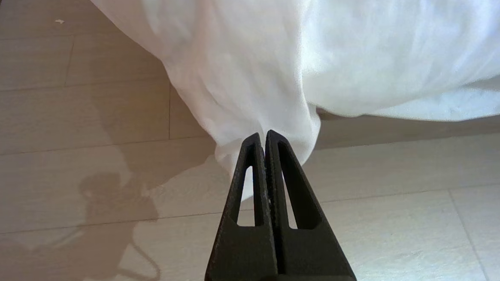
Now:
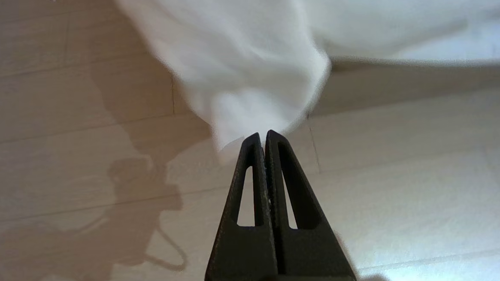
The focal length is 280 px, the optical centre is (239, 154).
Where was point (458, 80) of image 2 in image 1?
[429, 127]
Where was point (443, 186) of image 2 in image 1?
[414, 223]
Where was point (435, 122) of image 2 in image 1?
[408, 164]
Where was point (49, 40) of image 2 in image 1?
[53, 59]
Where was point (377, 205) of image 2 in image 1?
[355, 237]
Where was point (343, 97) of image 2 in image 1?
[327, 135]
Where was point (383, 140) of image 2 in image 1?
[362, 177]
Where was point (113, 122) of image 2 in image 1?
[109, 143]
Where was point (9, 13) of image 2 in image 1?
[15, 30]
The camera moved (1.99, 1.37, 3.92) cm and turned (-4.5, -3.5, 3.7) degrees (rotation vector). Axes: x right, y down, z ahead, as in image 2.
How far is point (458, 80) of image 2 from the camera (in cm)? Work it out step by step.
In image 1: (429, 127)
Lens distortion: small
Without the rotation = (429, 127) rotated by (4.5, 3.5, -3.7) degrees = (455, 89)
Shift in y = 89 - 80 = 9 px, too small to triangulate
Depth by eye ≈ 65.8 cm
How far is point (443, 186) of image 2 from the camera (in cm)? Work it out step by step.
In image 1: (414, 223)
Lens distortion: small
Without the rotation = (414, 223) rotated by (4.5, 3.5, -3.7) degrees = (439, 190)
Shift in x = 439 - 443 = -4 px, too small to triangulate
Depth by eye ≈ 58.6 cm
